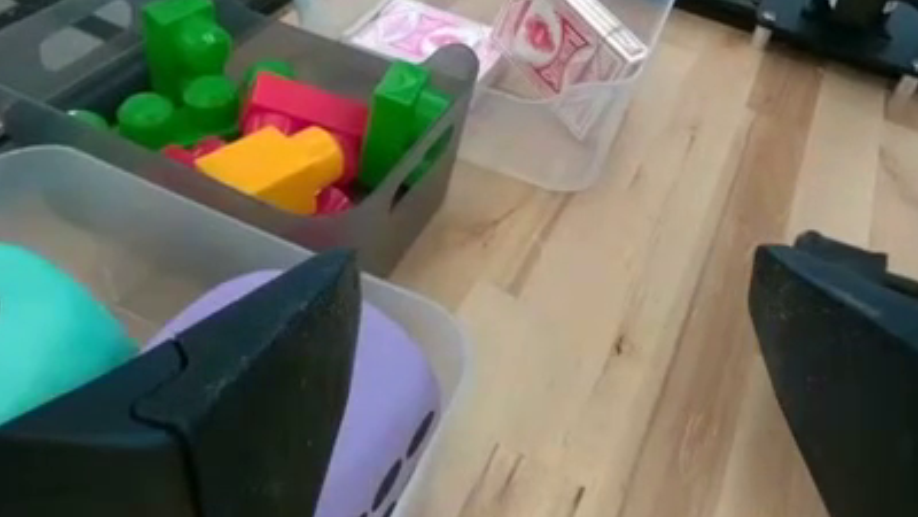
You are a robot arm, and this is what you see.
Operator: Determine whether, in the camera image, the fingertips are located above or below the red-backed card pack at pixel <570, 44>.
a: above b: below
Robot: b: below
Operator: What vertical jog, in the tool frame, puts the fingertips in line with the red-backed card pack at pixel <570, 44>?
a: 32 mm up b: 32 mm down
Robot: b: 32 mm down
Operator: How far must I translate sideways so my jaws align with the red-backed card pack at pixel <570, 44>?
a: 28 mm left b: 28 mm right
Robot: b: 28 mm right
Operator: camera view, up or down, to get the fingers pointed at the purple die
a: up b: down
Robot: b: down
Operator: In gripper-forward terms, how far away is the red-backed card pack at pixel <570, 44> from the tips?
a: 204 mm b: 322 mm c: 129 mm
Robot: b: 322 mm
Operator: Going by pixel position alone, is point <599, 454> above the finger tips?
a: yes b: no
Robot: b: no
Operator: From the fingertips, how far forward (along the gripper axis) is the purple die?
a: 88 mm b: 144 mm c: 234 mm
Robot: a: 88 mm
